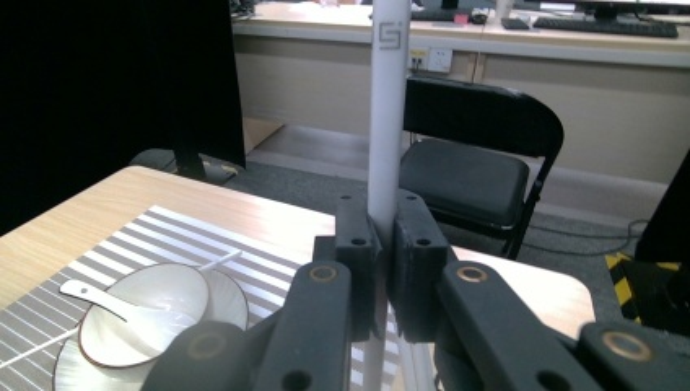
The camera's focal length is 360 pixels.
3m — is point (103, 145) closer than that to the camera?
Yes.

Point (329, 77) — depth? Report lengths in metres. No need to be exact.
1.59m.

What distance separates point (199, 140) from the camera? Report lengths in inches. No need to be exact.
65in.

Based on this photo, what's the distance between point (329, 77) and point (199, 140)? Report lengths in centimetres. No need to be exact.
67cm.

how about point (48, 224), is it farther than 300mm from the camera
Yes.

